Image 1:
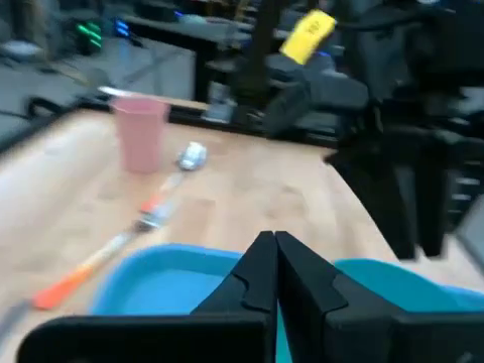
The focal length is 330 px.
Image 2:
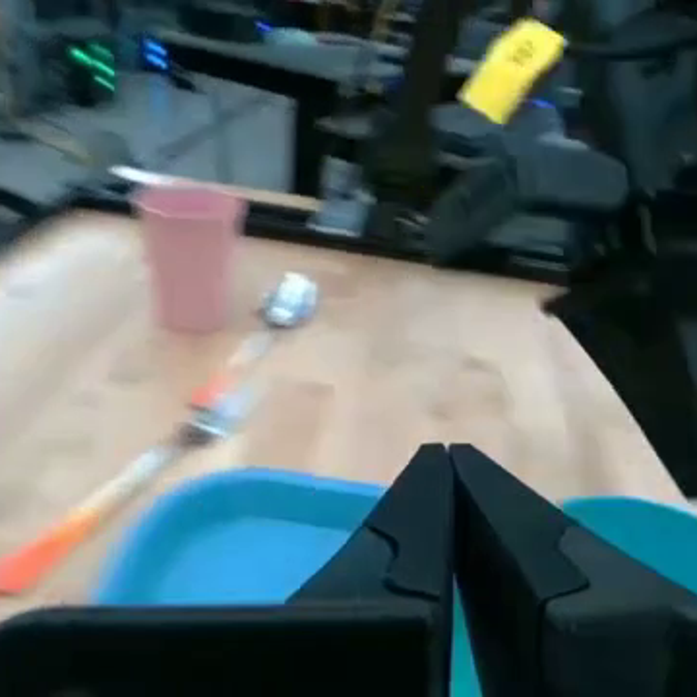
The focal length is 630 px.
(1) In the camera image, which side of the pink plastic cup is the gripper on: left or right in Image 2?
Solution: Right
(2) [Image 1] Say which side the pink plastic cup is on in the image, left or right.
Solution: Left
